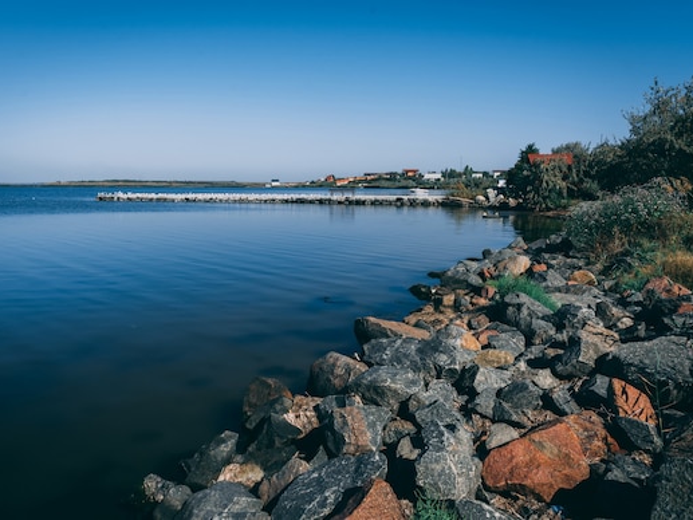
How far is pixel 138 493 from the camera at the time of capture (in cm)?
545

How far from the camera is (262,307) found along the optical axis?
13344mm

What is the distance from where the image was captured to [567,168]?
179 feet

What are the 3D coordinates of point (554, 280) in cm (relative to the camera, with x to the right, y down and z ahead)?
(586, 59, 1372)

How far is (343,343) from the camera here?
1085 centimetres

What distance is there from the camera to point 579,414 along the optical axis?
623 centimetres

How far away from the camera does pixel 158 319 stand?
1198cm

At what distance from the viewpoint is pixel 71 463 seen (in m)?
6.05

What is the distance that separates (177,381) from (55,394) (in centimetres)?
197

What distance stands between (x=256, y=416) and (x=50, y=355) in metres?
5.40

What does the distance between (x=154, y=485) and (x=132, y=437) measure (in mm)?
1439

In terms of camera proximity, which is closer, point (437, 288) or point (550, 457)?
point (550, 457)

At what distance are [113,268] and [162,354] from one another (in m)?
10.6

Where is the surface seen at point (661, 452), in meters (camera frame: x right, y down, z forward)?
(3.42, 2.09, 5.32)

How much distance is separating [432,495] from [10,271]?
18942 mm

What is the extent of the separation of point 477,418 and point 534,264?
11197 mm

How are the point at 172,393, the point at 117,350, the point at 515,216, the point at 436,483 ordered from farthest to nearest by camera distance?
the point at 515,216, the point at 117,350, the point at 172,393, the point at 436,483

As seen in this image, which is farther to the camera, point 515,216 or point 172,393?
point 515,216

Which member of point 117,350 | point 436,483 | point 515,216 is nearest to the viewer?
point 436,483

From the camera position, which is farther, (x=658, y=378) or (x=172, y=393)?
(x=172, y=393)

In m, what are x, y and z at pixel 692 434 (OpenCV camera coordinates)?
(3.63, 1.84, 5.16)

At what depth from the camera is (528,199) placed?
59.1 m

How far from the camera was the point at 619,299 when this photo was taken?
38.4 feet
